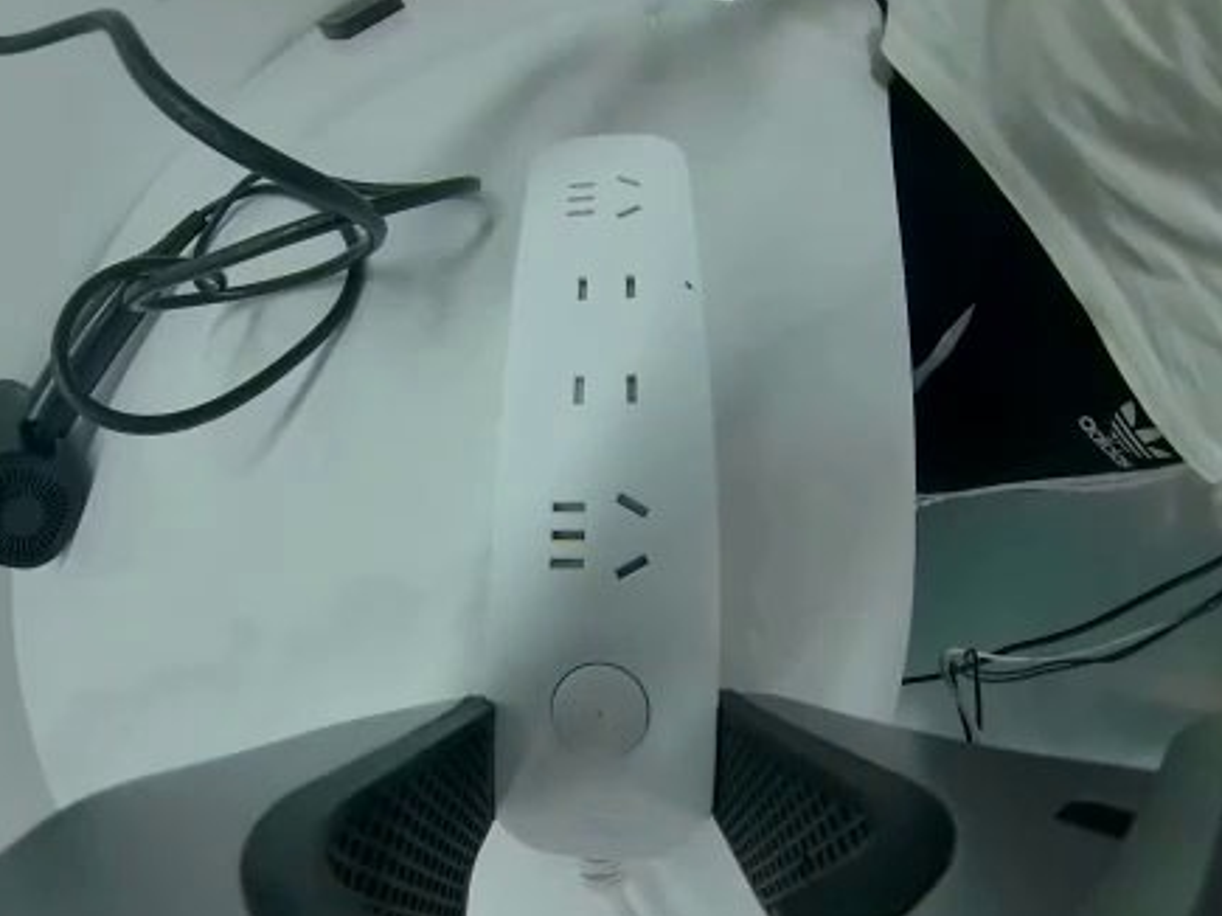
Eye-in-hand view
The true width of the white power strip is 0.05 m.
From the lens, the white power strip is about 0.09 m away.
